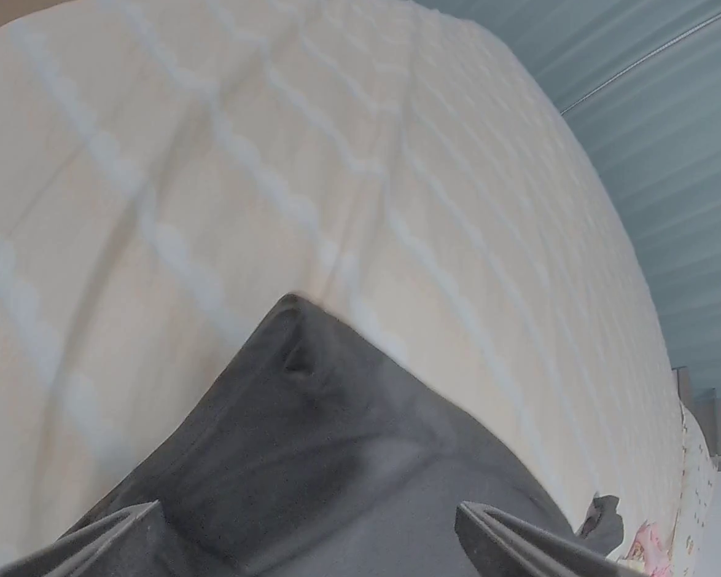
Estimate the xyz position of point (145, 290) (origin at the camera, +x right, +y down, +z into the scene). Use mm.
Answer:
(-97, -2, 127)

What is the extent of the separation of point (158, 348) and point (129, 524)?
82 mm

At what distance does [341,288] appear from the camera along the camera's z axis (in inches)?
7.30

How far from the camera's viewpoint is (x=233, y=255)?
0.16m

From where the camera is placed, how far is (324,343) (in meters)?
0.13

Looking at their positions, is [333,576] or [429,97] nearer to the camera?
[333,576]

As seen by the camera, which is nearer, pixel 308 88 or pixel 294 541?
pixel 294 541

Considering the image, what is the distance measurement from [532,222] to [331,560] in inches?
16.16

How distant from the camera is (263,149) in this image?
199 mm

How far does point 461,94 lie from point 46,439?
1.811ft

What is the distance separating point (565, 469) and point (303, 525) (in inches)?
11.90

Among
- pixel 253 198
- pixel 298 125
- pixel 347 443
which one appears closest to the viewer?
pixel 347 443

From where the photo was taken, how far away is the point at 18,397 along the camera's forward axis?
0.258ft

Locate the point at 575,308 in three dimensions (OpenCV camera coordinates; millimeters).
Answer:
(284, 15, 390)

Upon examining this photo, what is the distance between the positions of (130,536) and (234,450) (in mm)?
63

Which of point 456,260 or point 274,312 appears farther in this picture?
point 456,260

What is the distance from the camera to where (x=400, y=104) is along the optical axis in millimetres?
300

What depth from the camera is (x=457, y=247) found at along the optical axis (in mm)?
269

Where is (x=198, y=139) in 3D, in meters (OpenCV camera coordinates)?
(-0.093, -0.094, 0.173)

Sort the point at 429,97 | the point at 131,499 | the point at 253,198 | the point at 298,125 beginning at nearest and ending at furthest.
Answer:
1. the point at 131,499
2. the point at 253,198
3. the point at 298,125
4. the point at 429,97

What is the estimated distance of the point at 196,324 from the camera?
0.14 metres

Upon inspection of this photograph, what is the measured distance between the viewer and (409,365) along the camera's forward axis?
19.5cm

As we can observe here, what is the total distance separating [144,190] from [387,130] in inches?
8.02
